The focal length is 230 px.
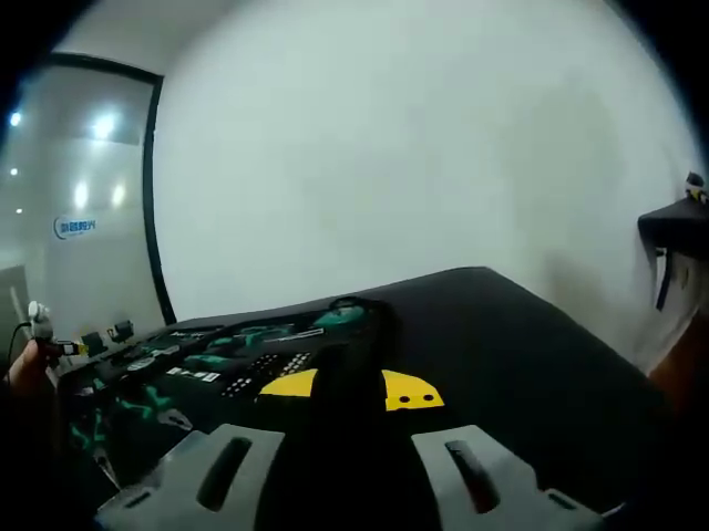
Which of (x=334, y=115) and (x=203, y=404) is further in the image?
(x=334, y=115)

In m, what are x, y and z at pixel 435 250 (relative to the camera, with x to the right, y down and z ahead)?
(0.199, -0.033, 0.532)

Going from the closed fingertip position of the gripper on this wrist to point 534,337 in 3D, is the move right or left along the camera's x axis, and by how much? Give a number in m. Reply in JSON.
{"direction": "right", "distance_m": 0.116}

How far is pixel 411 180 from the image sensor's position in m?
0.521

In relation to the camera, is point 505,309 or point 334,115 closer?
point 505,309

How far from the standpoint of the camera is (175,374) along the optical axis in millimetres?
190

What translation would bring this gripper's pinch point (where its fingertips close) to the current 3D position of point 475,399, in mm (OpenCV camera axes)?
(48, 10, -40)

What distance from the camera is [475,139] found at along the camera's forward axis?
0.454 meters

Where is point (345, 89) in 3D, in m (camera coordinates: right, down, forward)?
(-0.019, -0.490, 0.521)

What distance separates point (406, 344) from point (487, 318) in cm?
8.1

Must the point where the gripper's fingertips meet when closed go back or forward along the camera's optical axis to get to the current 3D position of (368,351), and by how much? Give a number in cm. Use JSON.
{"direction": "forward", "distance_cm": 2.7}

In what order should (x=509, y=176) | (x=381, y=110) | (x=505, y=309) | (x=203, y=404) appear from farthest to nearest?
1. (x=381, y=110)
2. (x=509, y=176)
3. (x=505, y=309)
4. (x=203, y=404)

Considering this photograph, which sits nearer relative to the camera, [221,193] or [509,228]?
[509,228]

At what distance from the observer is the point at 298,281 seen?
2.125ft

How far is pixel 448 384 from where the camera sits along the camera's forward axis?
4.17 inches

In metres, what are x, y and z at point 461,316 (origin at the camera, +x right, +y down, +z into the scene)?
(0.098, 0.047, 0.190)

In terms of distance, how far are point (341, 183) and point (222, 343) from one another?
457 millimetres

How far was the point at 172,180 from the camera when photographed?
0.767 m

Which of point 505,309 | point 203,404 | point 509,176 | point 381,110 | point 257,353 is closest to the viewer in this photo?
point 203,404

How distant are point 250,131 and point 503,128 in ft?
2.424

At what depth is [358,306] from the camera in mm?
286

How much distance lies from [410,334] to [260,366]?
0.449ft

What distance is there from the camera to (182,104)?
2.329 ft

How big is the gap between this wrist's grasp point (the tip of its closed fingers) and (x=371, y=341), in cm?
4.5

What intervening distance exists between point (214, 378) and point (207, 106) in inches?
39.85

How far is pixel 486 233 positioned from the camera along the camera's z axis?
488mm

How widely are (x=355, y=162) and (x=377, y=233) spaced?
0.629 ft
